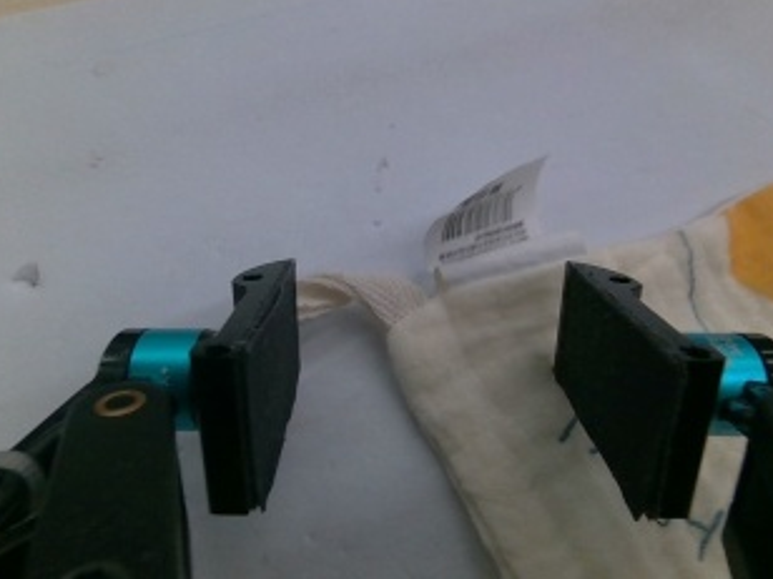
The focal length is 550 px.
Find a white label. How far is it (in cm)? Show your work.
Pixel: (488, 224)
Opposite edges: (427, 251), (534, 197)
Size in the image = √((534 − 427)² + (251 − 197)²) = 120 px
Real size ≈ 2.5 cm
Distance from the camera = focal length × real size / size in the image = 550 × 2.5 / 120 = 11.5 cm
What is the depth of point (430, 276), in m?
0.121
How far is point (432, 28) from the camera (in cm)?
16.5
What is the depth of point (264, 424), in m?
0.074
